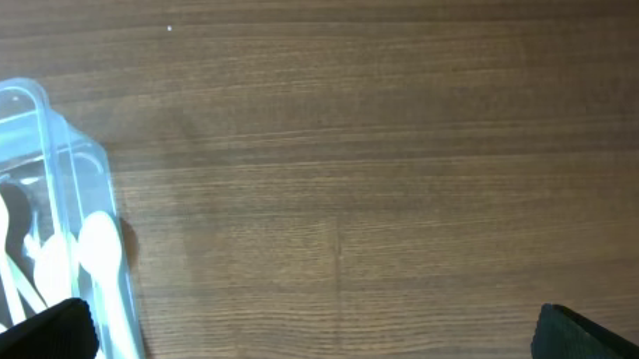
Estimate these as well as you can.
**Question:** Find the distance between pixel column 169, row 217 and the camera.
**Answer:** Close to 14.0 inches.

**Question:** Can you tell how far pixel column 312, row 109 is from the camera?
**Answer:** Pixel column 312, row 109 sits about 14.6 inches away.

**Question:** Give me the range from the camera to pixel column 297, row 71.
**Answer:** 14.9 inches, roughly.

